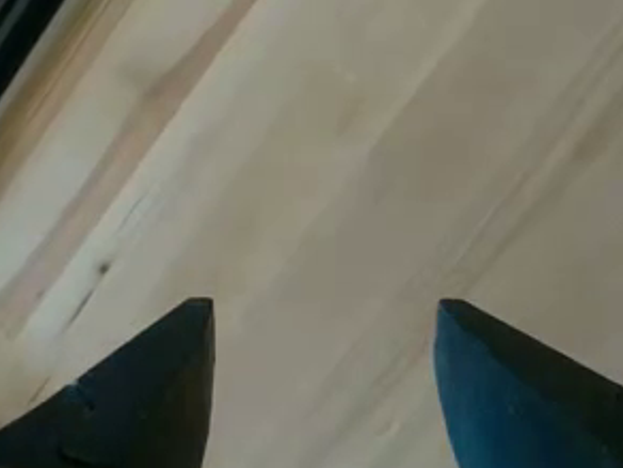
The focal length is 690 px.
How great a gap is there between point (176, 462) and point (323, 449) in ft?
0.745

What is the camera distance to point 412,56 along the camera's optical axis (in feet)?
0.965

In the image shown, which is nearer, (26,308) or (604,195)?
(604,195)

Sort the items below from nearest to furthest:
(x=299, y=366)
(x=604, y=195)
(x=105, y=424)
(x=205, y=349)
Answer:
(x=105, y=424) < (x=205, y=349) < (x=604, y=195) < (x=299, y=366)

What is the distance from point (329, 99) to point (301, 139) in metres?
0.022

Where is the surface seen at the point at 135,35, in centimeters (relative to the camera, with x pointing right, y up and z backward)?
(-8.9, 10.0, -34.0)

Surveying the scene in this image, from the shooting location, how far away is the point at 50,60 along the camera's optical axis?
35.6cm

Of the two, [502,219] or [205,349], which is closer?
[205,349]

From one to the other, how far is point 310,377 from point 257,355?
2.6 centimetres

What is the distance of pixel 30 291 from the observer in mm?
351

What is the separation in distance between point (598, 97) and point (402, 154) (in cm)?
7.8

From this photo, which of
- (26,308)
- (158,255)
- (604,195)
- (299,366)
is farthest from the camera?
(26,308)

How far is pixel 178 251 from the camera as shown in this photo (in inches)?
12.78

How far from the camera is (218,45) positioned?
324 mm

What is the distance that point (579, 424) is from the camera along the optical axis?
0.228ft

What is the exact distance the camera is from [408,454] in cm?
28.5

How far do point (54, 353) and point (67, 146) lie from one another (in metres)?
0.106

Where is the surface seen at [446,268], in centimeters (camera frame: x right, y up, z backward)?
(5.4, -1.4, -28.5)

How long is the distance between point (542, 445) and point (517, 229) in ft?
0.689

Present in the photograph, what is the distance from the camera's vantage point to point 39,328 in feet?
1.141

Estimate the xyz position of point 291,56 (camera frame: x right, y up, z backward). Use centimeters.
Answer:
(-1.0, 8.1, -31.2)

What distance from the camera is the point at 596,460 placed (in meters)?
0.067

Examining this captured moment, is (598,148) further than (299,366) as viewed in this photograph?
No
